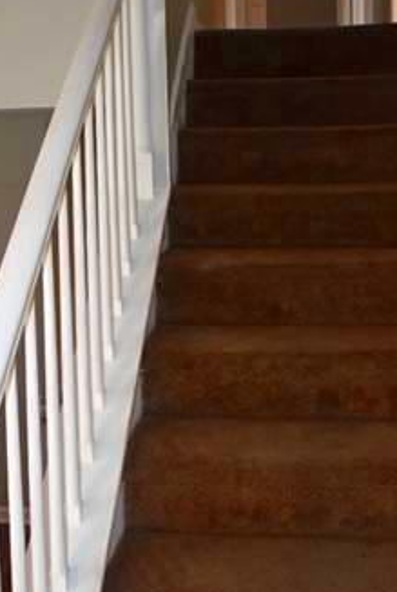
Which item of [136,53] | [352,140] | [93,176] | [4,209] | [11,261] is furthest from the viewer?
[4,209]

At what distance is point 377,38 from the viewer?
3216mm

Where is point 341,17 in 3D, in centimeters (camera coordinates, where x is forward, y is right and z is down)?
(583, 102, -198)

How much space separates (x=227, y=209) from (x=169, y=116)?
355mm

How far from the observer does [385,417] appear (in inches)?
79.2

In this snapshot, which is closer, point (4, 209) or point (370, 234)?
point (370, 234)

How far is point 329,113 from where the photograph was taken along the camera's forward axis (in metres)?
2.96

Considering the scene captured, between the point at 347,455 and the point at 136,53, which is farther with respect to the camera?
the point at 136,53

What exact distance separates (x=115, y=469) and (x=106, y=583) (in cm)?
23

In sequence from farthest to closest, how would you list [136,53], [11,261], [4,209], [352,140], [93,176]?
1. [4,209]
2. [352,140]
3. [136,53]
4. [93,176]
5. [11,261]

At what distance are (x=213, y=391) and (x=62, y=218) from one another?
2.39 ft

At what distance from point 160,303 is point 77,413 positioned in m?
0.67

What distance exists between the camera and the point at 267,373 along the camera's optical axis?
2.03 meters

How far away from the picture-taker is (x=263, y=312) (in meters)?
2.27

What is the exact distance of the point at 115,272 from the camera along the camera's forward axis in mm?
1970

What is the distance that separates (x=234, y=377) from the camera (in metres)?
2.04

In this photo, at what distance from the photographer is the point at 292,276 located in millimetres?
2265

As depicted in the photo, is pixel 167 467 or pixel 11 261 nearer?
pixel 11 261

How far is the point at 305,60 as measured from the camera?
3.27 meters

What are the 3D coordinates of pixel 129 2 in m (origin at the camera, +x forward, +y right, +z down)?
(2.11, -0.18, -0.76)

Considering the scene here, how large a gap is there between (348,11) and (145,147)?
3.62 m

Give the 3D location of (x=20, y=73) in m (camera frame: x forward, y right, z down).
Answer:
(2.29, -0.50, -0.63)

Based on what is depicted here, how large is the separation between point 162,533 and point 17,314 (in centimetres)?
82
